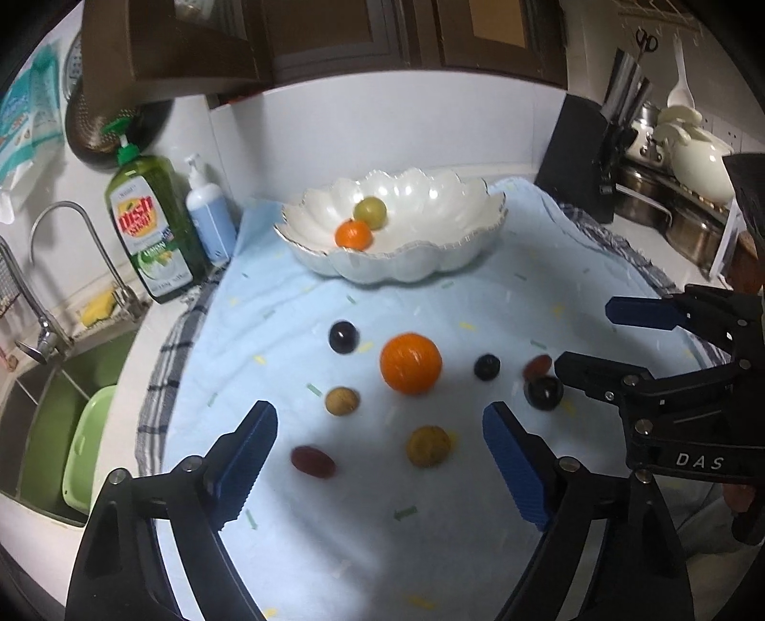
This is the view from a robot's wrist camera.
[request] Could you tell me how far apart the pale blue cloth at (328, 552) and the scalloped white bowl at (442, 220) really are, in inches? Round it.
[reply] roughly 16 in
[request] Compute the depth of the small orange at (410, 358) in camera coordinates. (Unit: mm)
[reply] roughly 197 mm
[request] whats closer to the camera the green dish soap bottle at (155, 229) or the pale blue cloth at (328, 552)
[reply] the pale blue cloth
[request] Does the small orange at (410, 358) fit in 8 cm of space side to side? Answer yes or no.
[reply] yes
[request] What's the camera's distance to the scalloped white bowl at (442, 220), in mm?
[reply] roughly 396 mm
